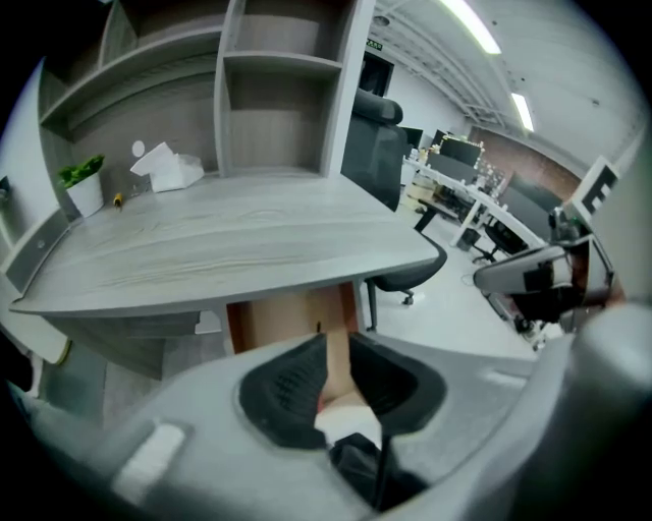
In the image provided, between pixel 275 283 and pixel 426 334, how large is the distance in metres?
1.065

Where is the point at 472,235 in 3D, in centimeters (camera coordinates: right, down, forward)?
(180.7, -28.5, 156.5)

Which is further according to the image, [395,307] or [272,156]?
[395,307]

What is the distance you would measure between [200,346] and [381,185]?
1.276 metres

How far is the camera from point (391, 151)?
72.8 cm

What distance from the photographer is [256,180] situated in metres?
0.293

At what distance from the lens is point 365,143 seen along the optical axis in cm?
65.9

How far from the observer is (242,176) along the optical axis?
0.309 m

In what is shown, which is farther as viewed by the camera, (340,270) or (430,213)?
(430,213)

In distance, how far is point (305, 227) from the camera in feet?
0.599

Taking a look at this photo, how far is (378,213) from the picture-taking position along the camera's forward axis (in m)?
0.256

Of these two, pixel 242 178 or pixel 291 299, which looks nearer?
pixel 291 299

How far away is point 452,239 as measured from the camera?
171.7 cm

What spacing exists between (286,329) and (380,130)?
0.953 meters

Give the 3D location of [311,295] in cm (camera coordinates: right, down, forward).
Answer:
(-3.4, 6.5, 25.7)

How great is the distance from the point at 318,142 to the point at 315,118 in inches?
3.06

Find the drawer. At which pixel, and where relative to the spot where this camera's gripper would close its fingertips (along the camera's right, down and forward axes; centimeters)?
(274, 320), offset (-10.0, 4.8, 12.1)

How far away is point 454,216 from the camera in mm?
638
